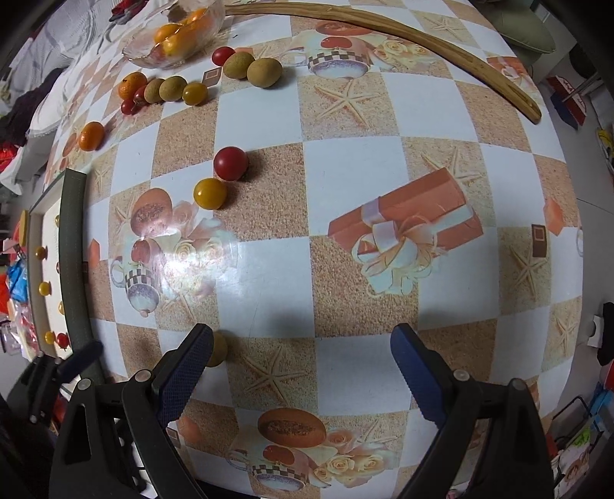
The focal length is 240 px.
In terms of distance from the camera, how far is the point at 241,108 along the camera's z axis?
0.150 meters

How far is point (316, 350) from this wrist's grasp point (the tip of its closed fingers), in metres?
0.026

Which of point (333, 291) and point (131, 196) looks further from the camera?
point (131, 196)

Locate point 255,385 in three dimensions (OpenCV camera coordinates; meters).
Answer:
(-0.033, 0.089, 0.151)

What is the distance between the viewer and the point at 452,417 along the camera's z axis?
47 millimetres

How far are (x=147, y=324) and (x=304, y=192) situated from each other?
0.551 feet

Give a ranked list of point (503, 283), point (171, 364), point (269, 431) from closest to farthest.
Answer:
point (171, 364) → point (503, 283) → point (269, 431)

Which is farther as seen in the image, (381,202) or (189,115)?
(189,115)

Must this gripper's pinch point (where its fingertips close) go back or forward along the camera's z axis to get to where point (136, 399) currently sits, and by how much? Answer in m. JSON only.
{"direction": "back", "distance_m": 0.076}

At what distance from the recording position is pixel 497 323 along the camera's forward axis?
0.397 feet

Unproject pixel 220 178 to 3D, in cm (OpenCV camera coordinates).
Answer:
(-5.7, -5.9, 15.3)

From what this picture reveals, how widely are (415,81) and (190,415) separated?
0.339m

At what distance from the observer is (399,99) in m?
0.130

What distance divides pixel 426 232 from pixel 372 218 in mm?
36

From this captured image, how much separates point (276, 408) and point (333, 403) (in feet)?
0.137

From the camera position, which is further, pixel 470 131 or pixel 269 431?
pixel 269 431

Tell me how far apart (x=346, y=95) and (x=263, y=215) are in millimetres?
107

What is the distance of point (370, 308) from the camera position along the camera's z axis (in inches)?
5.42

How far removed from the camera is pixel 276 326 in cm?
14.8

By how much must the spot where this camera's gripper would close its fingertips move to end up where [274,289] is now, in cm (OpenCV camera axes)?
(-1.8, -1.9, 1.8)

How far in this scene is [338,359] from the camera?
141 mm

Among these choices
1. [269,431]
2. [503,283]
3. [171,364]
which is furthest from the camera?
[269,431]

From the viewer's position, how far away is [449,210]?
127 mm

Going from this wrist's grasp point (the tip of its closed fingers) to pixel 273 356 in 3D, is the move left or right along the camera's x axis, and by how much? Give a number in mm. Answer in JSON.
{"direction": "left", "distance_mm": 19}

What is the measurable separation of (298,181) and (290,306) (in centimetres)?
7.9

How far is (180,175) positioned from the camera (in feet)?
0.522

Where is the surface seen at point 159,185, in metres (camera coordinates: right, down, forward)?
(-0.117, -0.063, 0.163)
